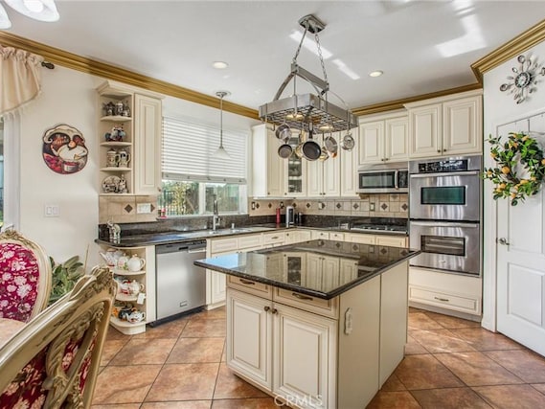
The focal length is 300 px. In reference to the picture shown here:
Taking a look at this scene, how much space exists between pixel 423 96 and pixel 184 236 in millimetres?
3463

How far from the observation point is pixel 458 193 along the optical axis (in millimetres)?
3192

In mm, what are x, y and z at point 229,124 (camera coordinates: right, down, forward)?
(-621, -1170, 4421)

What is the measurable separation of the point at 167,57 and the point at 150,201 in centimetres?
159

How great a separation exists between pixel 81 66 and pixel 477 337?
15.3 ft

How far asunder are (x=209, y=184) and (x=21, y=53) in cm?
231

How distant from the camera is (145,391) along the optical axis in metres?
2.10

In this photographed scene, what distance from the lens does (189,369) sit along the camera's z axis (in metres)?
2.36

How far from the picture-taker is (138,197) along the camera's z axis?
3.51 meters

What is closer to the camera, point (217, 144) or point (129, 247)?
point (129, 247)

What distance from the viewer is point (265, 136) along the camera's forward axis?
4.57 meters

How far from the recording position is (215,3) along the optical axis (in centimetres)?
210

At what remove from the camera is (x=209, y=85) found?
3658 mm

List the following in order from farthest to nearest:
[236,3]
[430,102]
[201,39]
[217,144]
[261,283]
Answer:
[217,144] > [430,102] > [201,39] > [236,3] > [261,283]

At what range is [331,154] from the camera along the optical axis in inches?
87.3

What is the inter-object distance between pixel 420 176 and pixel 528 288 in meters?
1.49

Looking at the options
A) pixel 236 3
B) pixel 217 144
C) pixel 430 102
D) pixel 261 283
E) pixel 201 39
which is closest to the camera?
pixel 261 283

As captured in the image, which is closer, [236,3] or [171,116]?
[236,3]

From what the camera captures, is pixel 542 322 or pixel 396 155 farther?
pixel 396 155

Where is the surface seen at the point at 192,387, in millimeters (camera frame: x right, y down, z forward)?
(-557, 1274, 2126)

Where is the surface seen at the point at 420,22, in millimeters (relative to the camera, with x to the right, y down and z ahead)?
(1130, -1391, 2268)

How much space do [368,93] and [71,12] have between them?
314cm

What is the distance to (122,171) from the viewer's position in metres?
3.27
